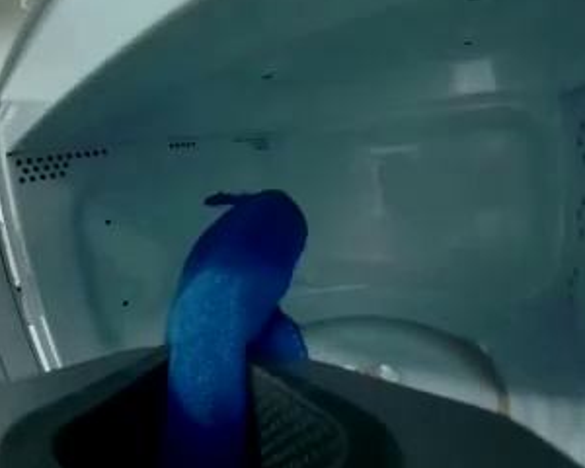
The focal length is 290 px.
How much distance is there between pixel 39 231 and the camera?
0.402 feet

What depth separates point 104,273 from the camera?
17.3 centimetres

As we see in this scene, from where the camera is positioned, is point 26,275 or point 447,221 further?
point 447,221

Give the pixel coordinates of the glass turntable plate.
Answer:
[424, 359]

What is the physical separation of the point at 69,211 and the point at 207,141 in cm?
13.3

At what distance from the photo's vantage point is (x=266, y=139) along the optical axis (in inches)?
12.17

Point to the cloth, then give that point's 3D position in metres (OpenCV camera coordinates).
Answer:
[219,348], at (-0.023, 0.039, 0.095)

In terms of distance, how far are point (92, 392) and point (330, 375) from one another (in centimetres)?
6.8

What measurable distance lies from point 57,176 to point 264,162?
217 mm

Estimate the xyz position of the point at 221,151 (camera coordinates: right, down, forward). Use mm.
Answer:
(-63, -76, 255)

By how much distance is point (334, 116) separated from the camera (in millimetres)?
267

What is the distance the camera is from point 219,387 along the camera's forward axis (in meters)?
0.092

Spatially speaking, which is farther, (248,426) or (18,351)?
(18,351)

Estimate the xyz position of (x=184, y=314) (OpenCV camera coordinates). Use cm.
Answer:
(-3.7, 2.9, 9.8)

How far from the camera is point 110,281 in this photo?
17.8 centimetres

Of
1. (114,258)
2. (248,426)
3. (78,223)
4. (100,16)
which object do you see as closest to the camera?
(100,16)

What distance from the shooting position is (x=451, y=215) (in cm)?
27.1

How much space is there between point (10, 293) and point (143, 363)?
110 mm

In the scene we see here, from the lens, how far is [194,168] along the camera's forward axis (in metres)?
0.231
